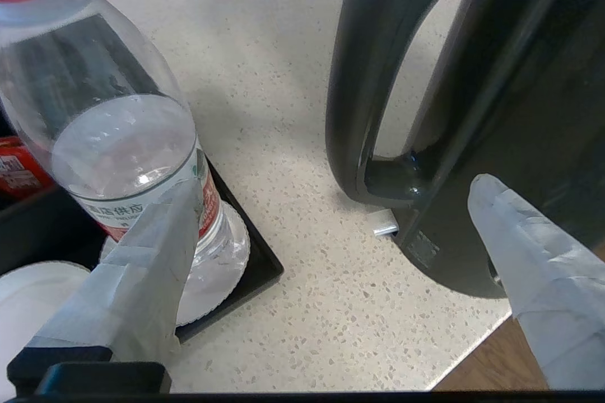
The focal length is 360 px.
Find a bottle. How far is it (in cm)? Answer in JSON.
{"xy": [95, 107], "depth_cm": 12.6}
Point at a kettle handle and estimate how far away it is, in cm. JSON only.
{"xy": [379, 23], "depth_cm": 11.1}
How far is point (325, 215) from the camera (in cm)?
29.5
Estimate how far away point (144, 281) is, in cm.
8.9
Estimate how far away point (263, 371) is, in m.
0.23
